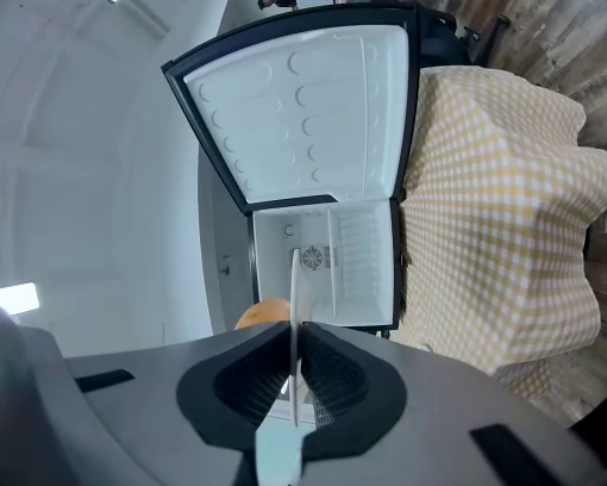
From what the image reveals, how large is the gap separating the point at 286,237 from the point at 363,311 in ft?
1.387

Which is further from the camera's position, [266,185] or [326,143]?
[266,185]

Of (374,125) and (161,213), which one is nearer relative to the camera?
(374,125)

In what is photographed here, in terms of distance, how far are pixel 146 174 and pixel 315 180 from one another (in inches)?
90.25

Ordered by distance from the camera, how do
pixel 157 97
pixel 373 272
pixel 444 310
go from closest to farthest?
1. pixel 444 310
2. pixel 373 272
3. pixel 157 97

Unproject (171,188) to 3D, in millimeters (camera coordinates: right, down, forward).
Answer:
(-1349, -551, 1545)

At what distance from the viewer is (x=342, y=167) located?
0.393 meters

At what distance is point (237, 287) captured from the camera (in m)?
3.673

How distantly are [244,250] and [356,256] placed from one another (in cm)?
361.4

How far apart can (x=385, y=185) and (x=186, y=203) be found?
68.74 inches

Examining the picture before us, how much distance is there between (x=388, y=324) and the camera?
0.509m

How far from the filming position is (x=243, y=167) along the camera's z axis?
0.408 m

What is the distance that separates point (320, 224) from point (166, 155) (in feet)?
6.489

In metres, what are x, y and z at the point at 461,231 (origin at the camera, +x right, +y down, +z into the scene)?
(0.258, -0.016, 0.241)

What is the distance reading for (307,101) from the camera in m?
0.277

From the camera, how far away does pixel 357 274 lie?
2.380 feet

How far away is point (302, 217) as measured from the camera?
747mm

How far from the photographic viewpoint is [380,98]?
0.829 feet

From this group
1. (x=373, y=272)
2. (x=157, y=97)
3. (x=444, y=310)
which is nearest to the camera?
(x=444, y=310)

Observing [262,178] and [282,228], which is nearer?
[262,178]

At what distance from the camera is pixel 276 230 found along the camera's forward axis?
2.338ft

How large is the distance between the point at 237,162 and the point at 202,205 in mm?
1388

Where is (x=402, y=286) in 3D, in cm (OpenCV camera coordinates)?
(32.0, 14.1, 53.5)
